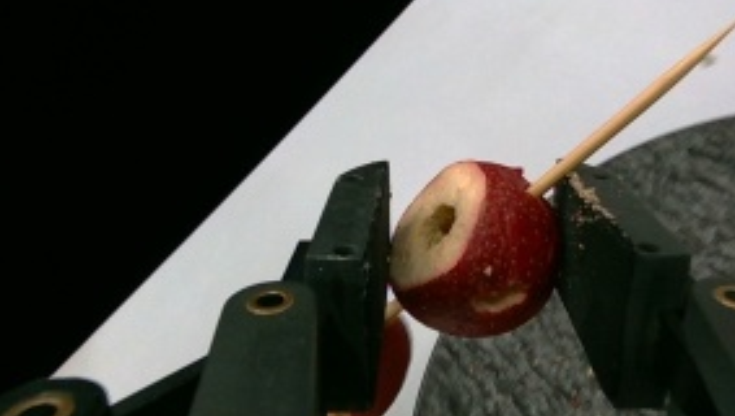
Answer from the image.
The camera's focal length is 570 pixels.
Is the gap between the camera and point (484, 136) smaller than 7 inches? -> No
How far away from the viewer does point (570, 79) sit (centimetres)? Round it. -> Around 30 centimetres.
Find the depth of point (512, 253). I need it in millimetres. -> Point (512, 253) sits about 87 millimetres away.
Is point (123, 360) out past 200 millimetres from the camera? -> Yes
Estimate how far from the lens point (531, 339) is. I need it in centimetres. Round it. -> The camera is 20 centimetres from point (531, 339).
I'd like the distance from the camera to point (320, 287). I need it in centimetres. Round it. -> Roughly 7 centimetres.
